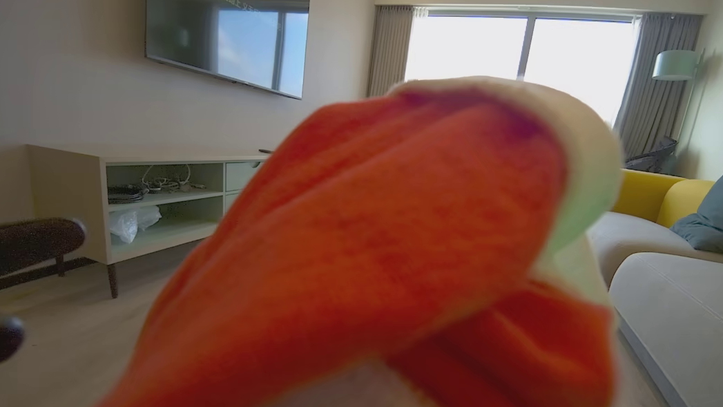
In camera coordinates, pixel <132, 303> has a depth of 4.1 feet.
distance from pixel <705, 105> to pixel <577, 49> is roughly 3.9 feet
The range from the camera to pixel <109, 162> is 3.6 feet.
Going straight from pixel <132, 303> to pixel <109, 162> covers 1.7 feet.
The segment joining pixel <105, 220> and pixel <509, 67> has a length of 11.6 feet.
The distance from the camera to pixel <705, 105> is 7.8 feet.
